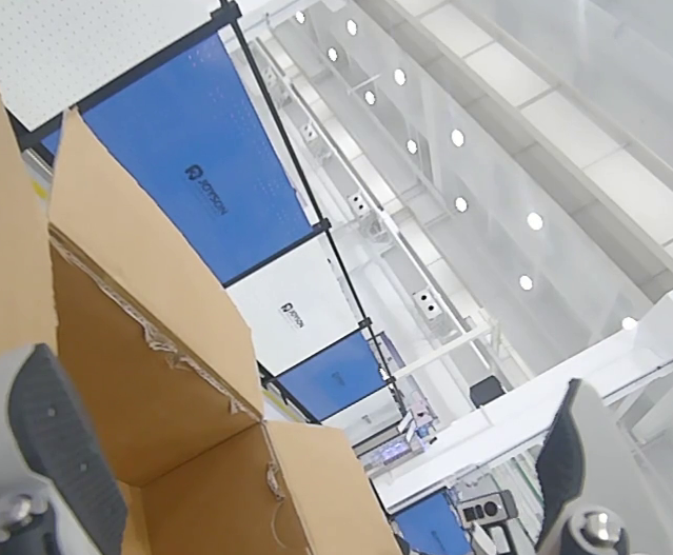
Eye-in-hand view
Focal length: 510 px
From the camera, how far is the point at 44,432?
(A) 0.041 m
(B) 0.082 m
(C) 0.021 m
(B)

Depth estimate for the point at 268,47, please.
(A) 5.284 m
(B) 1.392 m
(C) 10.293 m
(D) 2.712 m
(C)

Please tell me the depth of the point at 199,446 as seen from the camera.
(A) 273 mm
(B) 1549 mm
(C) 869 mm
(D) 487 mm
(D)

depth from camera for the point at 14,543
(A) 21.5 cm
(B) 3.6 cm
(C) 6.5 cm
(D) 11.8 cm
(C)

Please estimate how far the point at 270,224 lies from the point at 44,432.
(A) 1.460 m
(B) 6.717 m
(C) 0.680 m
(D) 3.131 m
(D)

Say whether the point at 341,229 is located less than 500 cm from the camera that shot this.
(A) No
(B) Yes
(A)

